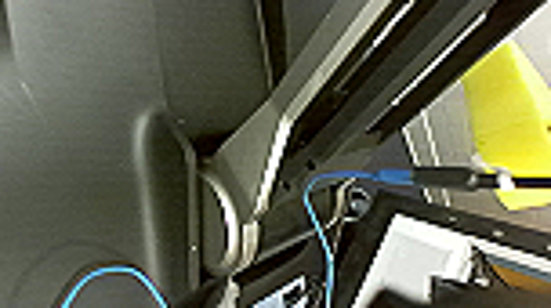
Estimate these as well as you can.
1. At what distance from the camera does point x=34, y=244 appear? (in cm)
26.3 cm
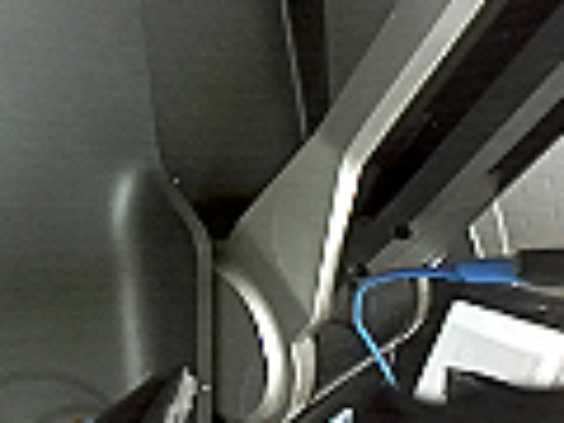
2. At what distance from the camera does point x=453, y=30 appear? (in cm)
18.5 cm
